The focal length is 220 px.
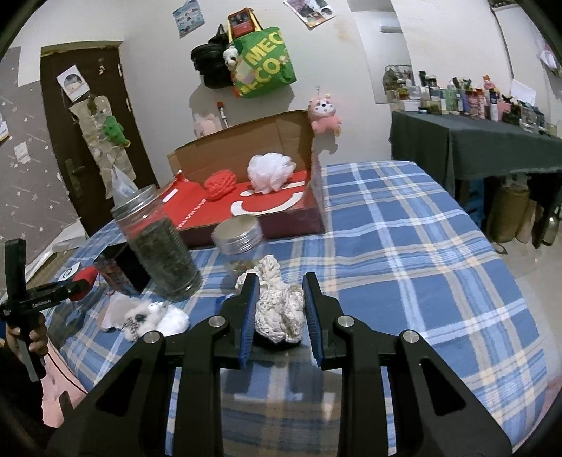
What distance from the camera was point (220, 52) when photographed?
0.876 meters

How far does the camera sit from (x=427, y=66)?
82.7 centimetres

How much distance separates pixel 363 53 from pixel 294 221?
128.0 centimetres

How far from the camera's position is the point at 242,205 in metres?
0.396

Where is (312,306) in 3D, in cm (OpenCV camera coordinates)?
(1.4, 3.5, 8.8)

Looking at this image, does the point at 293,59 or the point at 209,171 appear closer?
the point at 209,171

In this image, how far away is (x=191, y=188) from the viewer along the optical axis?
0.520 m

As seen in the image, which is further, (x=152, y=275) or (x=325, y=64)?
(x=325, y=64)

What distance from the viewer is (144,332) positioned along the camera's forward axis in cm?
17.3

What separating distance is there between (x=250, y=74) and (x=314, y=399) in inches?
49.29

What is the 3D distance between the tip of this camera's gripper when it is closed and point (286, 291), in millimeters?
6

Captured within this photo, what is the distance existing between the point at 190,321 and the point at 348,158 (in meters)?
1.325

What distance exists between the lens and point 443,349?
0.330ft

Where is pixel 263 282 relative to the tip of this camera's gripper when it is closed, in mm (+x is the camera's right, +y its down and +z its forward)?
(-11, 1, 7)

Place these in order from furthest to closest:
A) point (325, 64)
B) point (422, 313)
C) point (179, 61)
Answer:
point (179, 61) → point (325, 64) → point (422, 313)

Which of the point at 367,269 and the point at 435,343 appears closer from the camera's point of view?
the point at 435,343

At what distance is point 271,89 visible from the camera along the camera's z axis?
40.57 inches

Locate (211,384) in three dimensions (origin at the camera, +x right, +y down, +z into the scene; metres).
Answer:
(-0.018, 0.044, 0.045)

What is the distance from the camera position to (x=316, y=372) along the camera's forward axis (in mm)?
124

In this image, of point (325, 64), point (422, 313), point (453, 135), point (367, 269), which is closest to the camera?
point (422, 313)

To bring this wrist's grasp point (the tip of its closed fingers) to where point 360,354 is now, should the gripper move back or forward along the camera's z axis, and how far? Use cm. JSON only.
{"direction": "back", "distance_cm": 7.4}

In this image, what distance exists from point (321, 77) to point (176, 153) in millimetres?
1008

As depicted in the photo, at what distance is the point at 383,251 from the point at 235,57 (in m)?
1.152

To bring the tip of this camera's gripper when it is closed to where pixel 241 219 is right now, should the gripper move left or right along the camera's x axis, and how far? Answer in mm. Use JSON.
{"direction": "left", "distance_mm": 33}

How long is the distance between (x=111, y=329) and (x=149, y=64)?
5.907ft

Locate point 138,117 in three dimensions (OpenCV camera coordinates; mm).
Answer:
(-1163, -879, 1351)

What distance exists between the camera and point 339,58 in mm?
959
